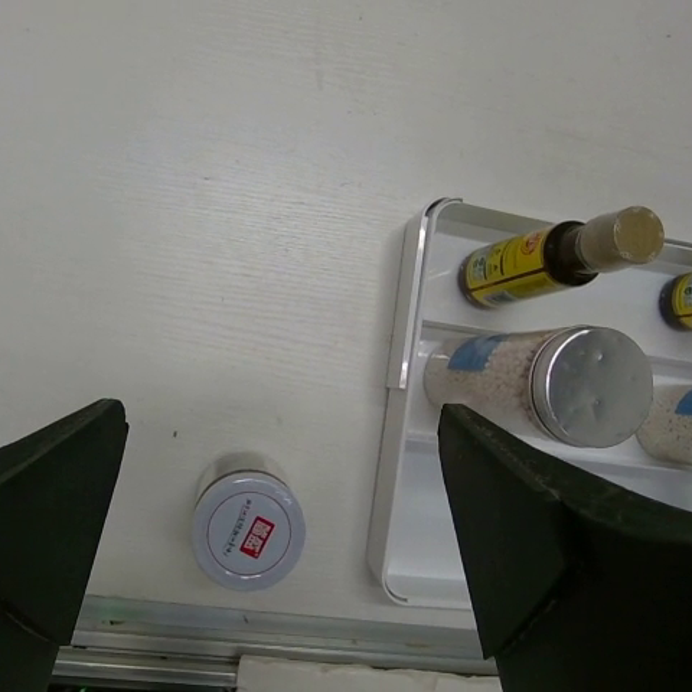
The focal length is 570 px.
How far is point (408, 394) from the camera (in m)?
0.366
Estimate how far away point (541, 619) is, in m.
0.086
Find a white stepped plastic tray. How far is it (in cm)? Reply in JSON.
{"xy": [414, 558], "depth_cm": 40.3}
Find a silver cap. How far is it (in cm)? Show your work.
Pixel: (590, 374)
Edge pixels: (531, 382), (652, 391)
Size in the image = √((652 − 531)² + (391 − 382)²) = 121 px
True size ≈ 5.9 cm
Depth = focal length × true size / size in the image = 570 × 5.9 / 121 = 27.8 cm
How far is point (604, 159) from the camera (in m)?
0.442
